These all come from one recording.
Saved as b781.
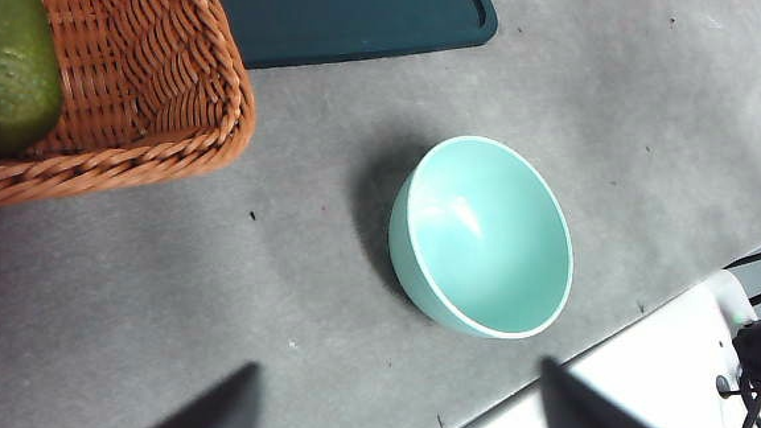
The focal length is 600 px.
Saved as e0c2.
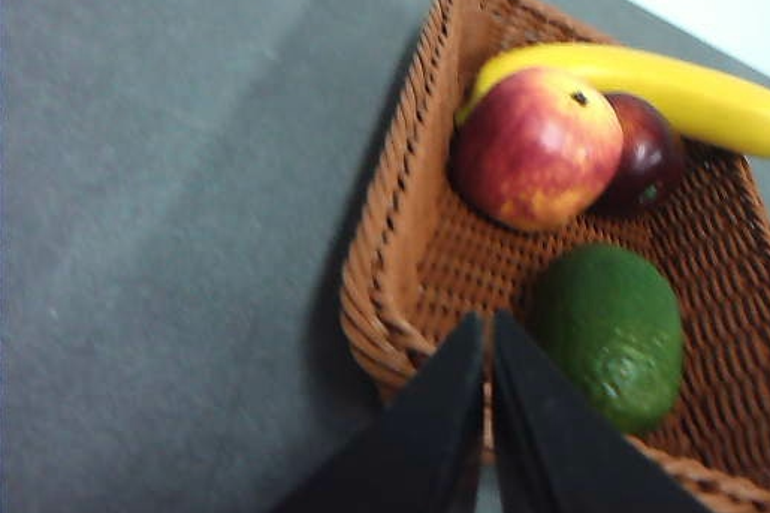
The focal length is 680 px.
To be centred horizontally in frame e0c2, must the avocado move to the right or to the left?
left

